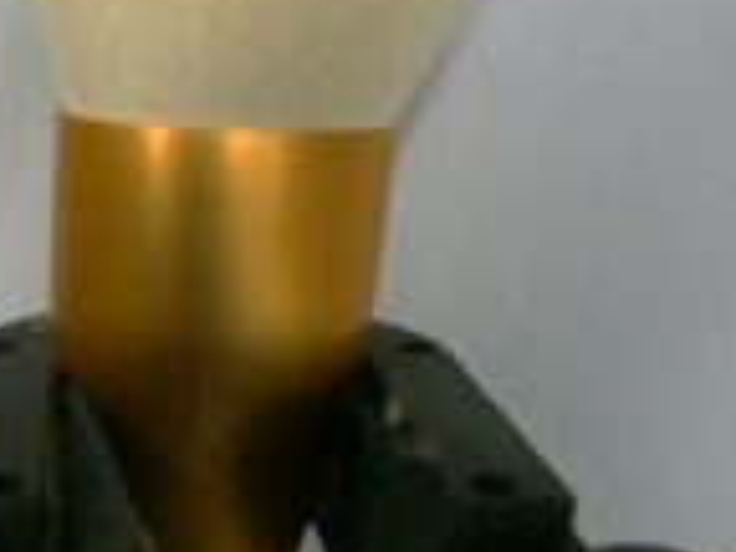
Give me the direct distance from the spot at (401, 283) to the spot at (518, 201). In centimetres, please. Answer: 1.5
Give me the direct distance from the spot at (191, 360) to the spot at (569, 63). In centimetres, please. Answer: 6.2
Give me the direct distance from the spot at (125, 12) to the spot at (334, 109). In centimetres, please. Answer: 1.5
